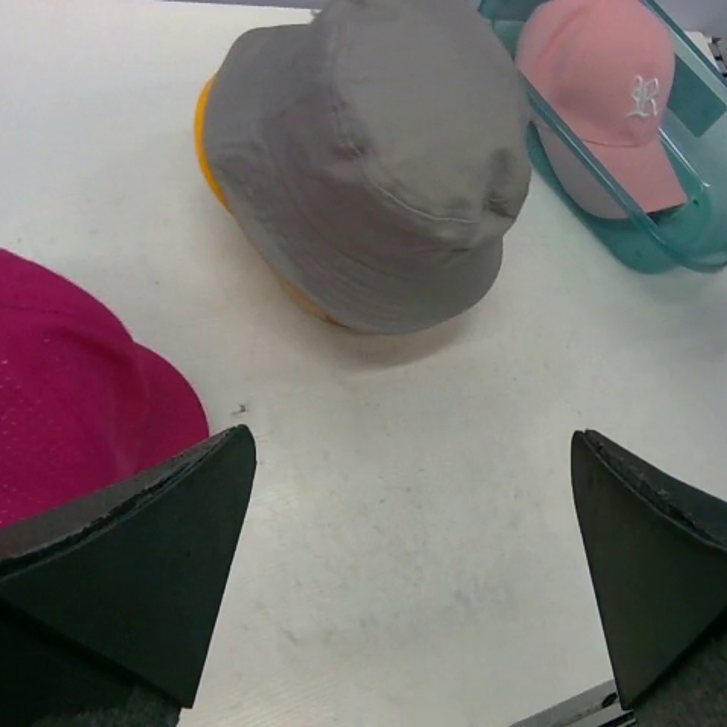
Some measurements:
In which direction, right or left, would the pink cap located at (65,408) travel across the frame if it were brought toward the middle? Return JSON. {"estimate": "right"}
Which piece, right or left, would the grey brim located at (409,294) land in if the picture were sliced top to bottom at a point between the pink cap located at (65,408) and the grey brim located at (409,294)? Return JSON. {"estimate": "right"}
If the grey brim located at (409,294) were moved to exactly where the pink cap located at (65,408) is, would it look bigger in the photo? Return JSON. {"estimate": "yes"}
